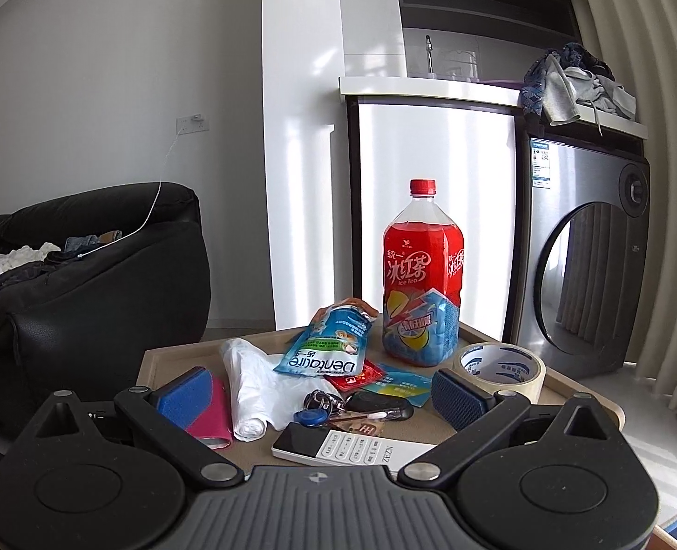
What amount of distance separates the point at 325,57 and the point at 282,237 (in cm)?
58.5

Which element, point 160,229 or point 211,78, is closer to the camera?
point 160,229

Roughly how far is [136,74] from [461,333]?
183.9cm

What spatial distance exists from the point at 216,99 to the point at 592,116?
1.511 m

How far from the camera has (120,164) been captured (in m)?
1.452

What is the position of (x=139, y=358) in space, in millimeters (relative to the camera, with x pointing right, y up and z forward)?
(-516, -215, 783)

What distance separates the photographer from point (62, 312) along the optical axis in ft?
1.814

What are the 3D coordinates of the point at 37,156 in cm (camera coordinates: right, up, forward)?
(-179.9, 74.2, 141.5)

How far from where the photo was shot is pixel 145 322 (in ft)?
2.767

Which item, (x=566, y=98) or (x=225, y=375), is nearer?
(x=225, y=375)

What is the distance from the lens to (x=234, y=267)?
1580 millimetres

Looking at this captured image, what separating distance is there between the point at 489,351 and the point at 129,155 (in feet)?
5.805

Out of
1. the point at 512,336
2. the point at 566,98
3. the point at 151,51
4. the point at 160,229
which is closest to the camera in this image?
the point at 566,98

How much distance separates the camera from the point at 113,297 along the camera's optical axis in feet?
2.379

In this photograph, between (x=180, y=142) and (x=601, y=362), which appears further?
(x=180, y=142)

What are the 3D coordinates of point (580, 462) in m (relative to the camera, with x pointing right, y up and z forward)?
(0.051, -0.038, 0.051)

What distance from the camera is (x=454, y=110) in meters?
0.840

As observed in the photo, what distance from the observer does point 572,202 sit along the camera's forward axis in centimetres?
84.4

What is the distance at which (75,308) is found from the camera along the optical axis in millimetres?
590

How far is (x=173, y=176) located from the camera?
1.474 m

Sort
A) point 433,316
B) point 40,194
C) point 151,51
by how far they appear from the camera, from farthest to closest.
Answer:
point 40,194 → point 151,51 → point 433,316

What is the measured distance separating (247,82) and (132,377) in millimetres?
1296

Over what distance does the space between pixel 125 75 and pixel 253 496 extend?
78.09 inches
